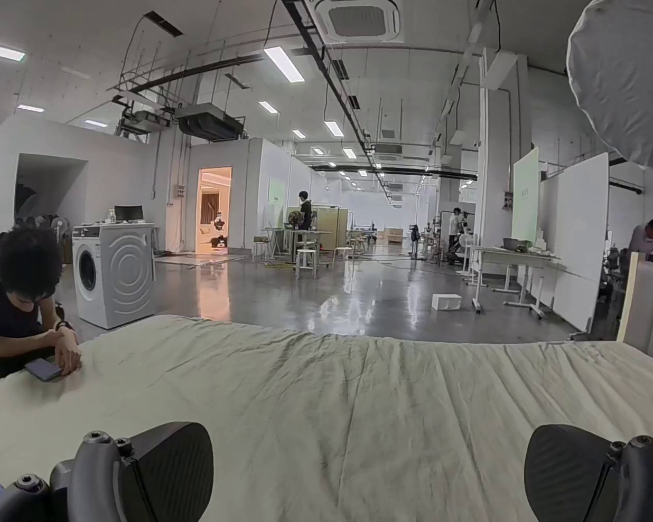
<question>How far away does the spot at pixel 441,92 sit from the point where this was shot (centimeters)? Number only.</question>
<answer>621.7</answer>
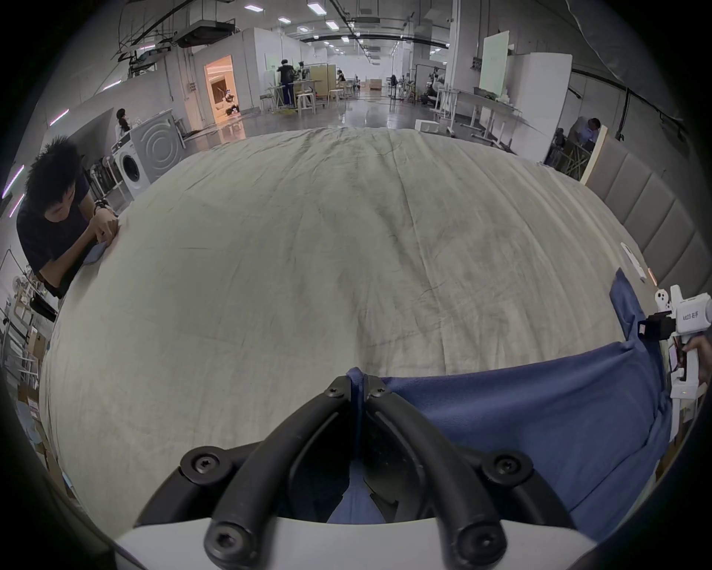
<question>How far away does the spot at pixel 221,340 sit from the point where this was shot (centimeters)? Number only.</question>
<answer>16.4</answer>
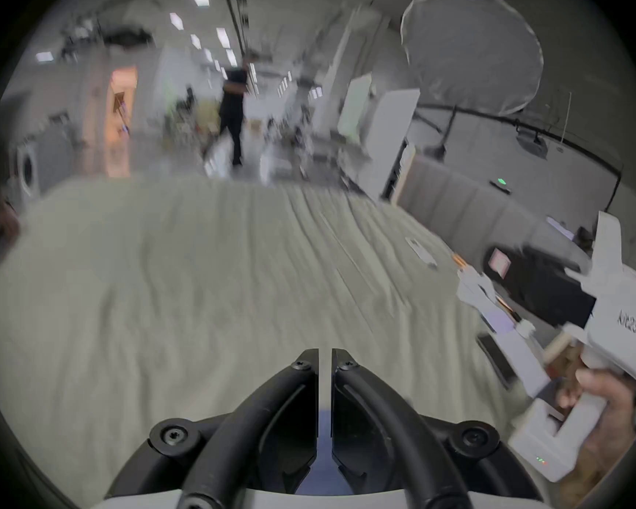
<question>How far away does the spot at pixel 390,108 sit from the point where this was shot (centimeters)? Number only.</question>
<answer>260.8</answer>
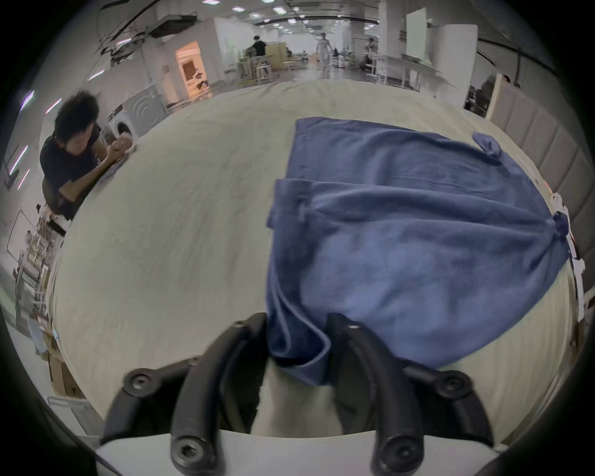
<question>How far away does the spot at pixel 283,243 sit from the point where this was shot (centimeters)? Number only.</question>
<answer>16.3</answer>
